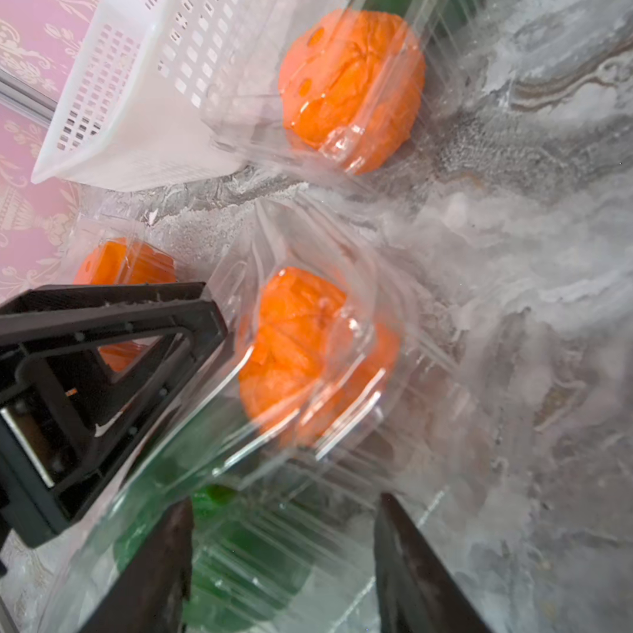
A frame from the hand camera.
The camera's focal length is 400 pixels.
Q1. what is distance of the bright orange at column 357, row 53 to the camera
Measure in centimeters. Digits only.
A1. 16.3

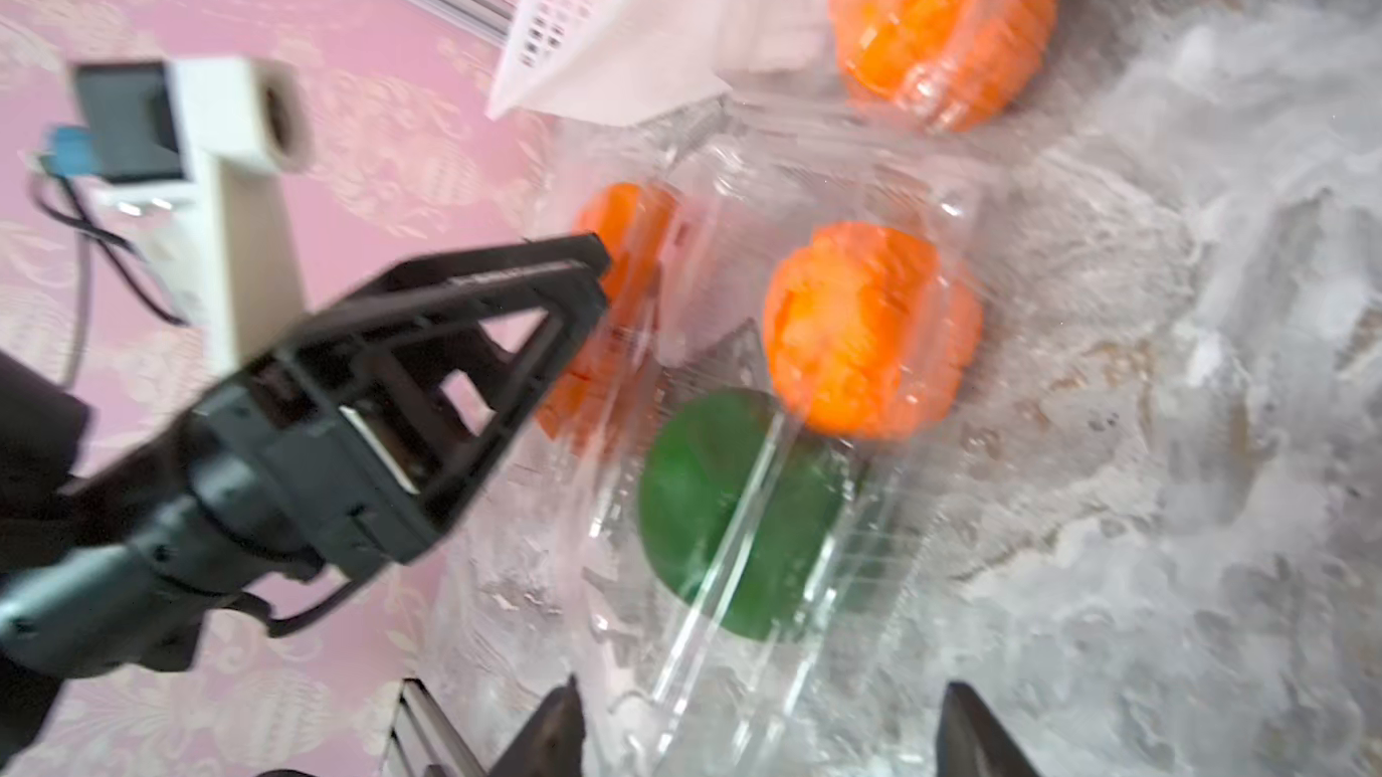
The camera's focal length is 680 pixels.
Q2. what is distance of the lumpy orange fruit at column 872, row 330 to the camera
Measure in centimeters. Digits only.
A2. 18.5

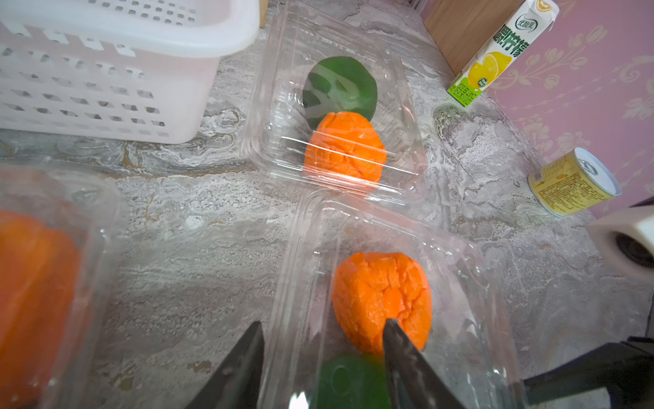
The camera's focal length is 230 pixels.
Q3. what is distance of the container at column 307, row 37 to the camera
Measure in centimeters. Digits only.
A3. 32.1

